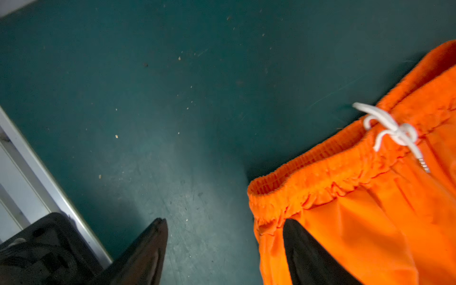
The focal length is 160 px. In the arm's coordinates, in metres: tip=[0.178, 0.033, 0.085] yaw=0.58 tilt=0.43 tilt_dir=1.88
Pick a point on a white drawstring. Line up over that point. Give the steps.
White drawstring: at (402, 134)
Where the gripper would land: (217, 184)
Gap right in the image ≈ 0.203 m
Gap up in the image ≈ 0.050 m
Image right, in the arm's axes = (cos(yaw), sin(yaw)) = (cos(0.58), sin(0.58)) = (0.836, 0.548)
Image up, in the arm's axes = (-sin(yaw), cos(yaw)) = (-0.548, 0.836)
Move = gap right * image right + gap up * image up = 0.203 * (0.836, 0.548) + 0.050 * (-0.548, 0.836) = (0.142, 0.153) m
Goal = tip + move = (0.178, 0.033) + (0.142, 0.153) = (0.320, 0.186) m
Distance to move = sqrt(0.142^2 + 0.153^2) = 0.209 m
Lined up before moving (within 0.02 m)? 0.209 >= 0.02, so no
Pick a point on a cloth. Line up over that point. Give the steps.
Cloth: at (376, 209)
Where the gripper would land: (217, 184)
Gap right in the image ≈ 0.164 m
Gap up in the image ≈ -0.022 m
Image right, in the arm's axes = (cos(yaw), sin(yaw)) = (cos(0.58), sin(0.58)) = (0.836, 0.548)
Image up, in the arm's axes = (-sin(yaw), cos(yaw)) = (-0.548, 0.836)
Move = gap right * image right + gap up * image up = 0.164 * (0.836, 0.548) + (-0.022) * (-0.548, 0.836) = (0.149, 0.071) m
Goal = tip + move = (0.178, 0.033) + (0.149, 0.071) = (0.327, 0.104) m
Distance to move = sqrt(0.149^2 + 0.071^2) = 0.165 m
Lined up before moving (within 0.02 m)? 0.165 >= 0.02, so no
